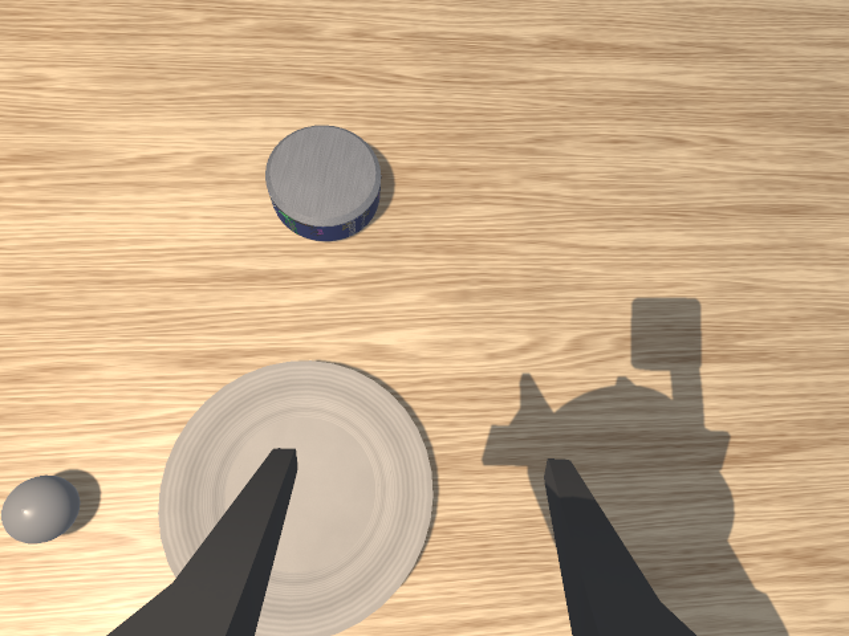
How far away along the pointing direction is the plate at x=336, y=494 from the gripper fingertips? I need it in cm. Roughly is fine. Say it as you would aloud.
Answer:
Eighteen centimetres
How far forward is the ball, measured from the fingertips along where the gripper points? I need it in cm. Roughly is fine. Say it as you would aloud.
Answer:
Fourteen centimetres
For the fingers to point straight at the ball, how much horizontal and vertical travel is needed? I need it in cm. Roughly is fine. Say it as you would aloud.
Answer:
Twenty-three centimetres left and eighteen centimetres down
Find how much the plate is above or below the end effector axis, per the wrist camera. I need it in cm. Roughly is fine. Say it as you would aloud.
Answer:
Twenty-one centimetres down
Test item: indicate whether the can is located left or right of the gripper.
Answer:
Left
how far is the plate off the gripper centerline, left or right? I need it in cm. Roughly is fine. Say it as you would aloud.
Answer:
Six centimetres left
